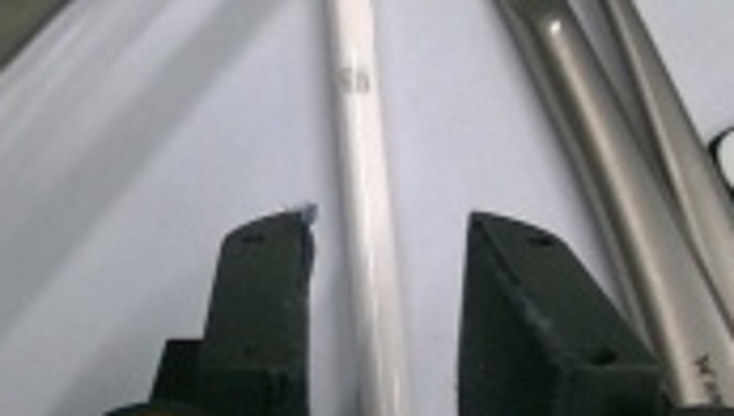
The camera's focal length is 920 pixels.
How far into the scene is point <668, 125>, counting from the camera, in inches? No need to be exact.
It's 7 inches away.
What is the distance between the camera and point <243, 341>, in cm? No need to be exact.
Close to 8 centimetres.
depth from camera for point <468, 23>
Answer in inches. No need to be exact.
Point <468, 23> sits about 7 inches away.
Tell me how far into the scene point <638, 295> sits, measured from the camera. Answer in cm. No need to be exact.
15 centimetres or so.
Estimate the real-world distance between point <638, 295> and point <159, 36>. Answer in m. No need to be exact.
That's roughly 0.09 metres.
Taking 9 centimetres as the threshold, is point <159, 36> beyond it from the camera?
Yes
